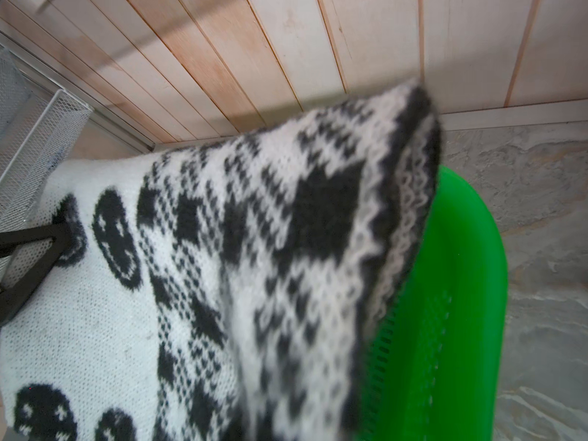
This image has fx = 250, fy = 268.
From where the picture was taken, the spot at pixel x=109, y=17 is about 29.2 centimeters away.
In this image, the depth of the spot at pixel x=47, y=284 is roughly 18.7 centimeters.
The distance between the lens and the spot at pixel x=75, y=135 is 39.3 centimeters.
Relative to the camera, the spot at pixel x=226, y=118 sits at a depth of 40.1 centimeters.
